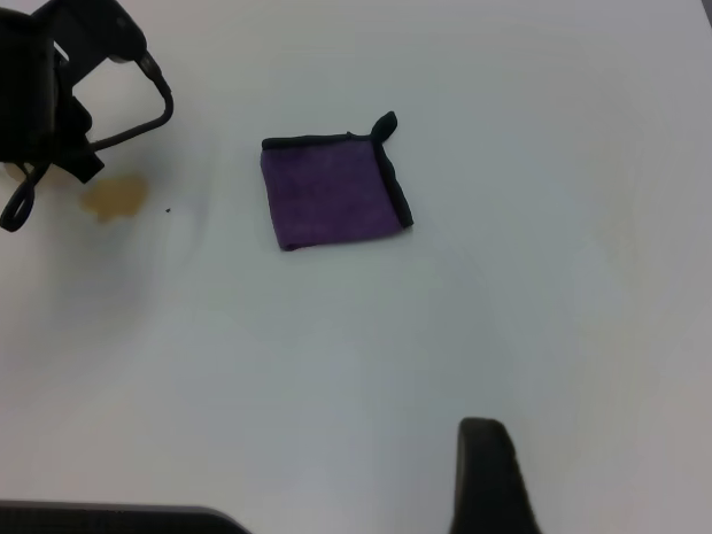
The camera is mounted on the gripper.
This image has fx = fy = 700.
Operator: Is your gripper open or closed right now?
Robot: Your gripper is open.
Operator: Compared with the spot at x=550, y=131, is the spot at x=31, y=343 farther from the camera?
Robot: Nope
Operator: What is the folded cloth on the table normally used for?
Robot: Wiping and cleaning surfaces
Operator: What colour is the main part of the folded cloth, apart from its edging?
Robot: The main part of the cloth is purple.
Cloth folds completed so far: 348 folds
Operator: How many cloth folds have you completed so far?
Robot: You have completed 348 folds so far.
